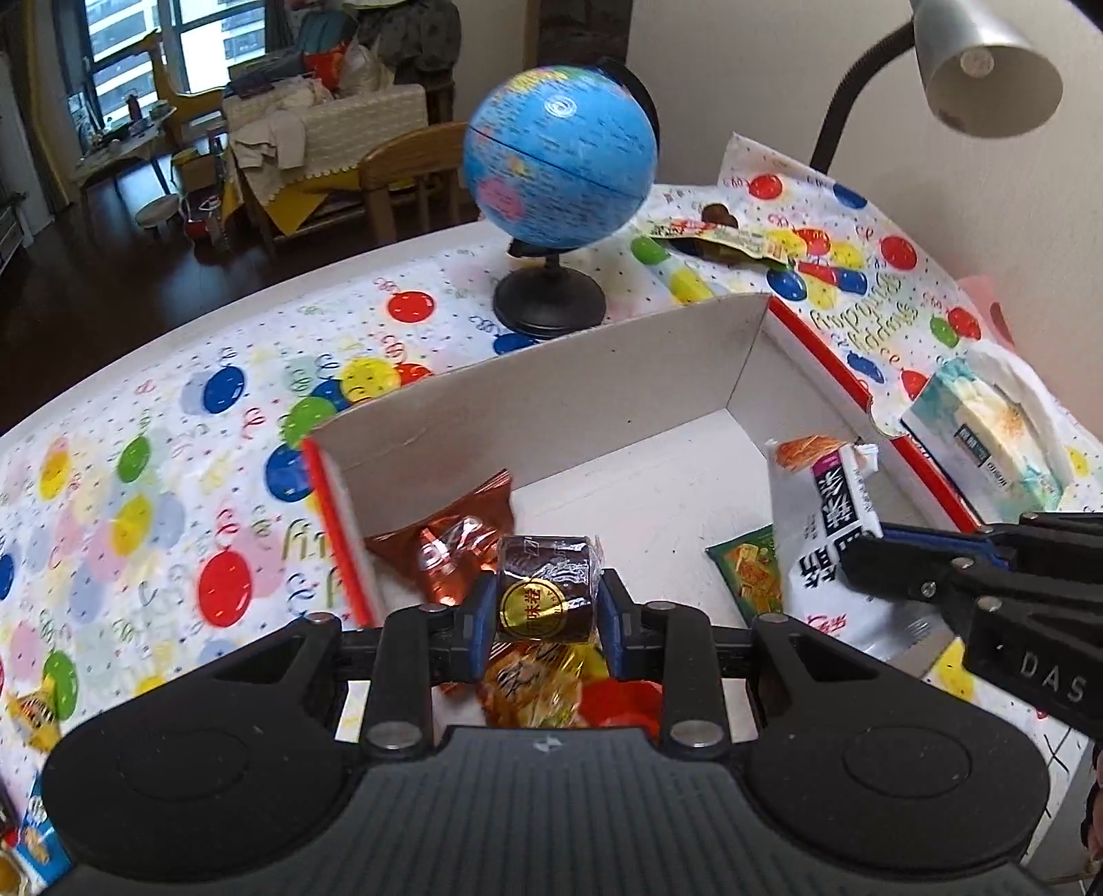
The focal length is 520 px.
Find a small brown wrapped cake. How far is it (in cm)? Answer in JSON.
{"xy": [547, 595], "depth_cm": 14.0}
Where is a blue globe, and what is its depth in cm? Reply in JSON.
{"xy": [559, 159], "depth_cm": 27.5}
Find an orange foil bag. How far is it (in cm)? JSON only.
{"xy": [449, 531], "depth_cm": 24.6}
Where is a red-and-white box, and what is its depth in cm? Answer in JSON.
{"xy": [552, 400], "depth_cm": 27.5}
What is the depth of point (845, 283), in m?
0.467
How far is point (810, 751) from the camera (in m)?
0.052
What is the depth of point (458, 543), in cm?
24.3
